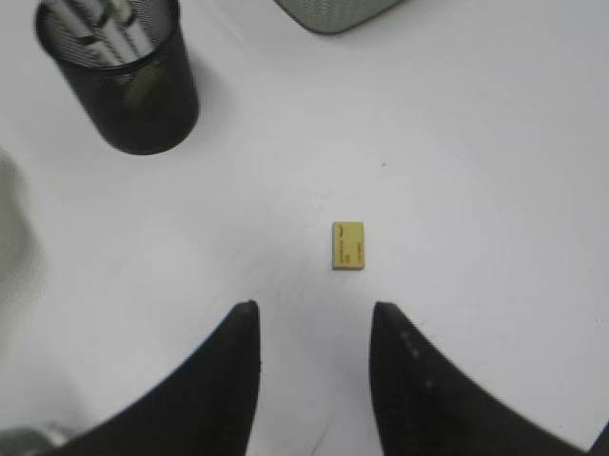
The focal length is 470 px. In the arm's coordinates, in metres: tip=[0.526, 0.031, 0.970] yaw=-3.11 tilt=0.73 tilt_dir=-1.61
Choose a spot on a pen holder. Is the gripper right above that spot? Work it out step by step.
Pen holder: at (140, 104)
Spot straight below the gripper: (291, 372)
Offset right in the image ~ -0.101 m
Offset up in the image ~ 0.160 m
Image right, in the arm's axes = (cos(yaw), sin(yaw)) = (cos(-3.11), sin(-3.11)) = (-1.000, -0.032)
Image up, in the arm's axes = (-sin(yaw), cos(yaw)) = (0.032, -1.000)
Move = offset right * image right + offset up * image up = -0.101 * (-1.000, -0.032) + 0.160 * (0.032, -1.000) = (0.106, -0.157) m
Target = tip + move = (0.526, 0.031) + (0.106, -0.157) = (0.632, -0.126) m
Length of the move = sqrt(0.106**2 + (-0.157)**2) = 0.189 m
Lined up (within 0.02 m)? 0.189 >= 0.02, so no
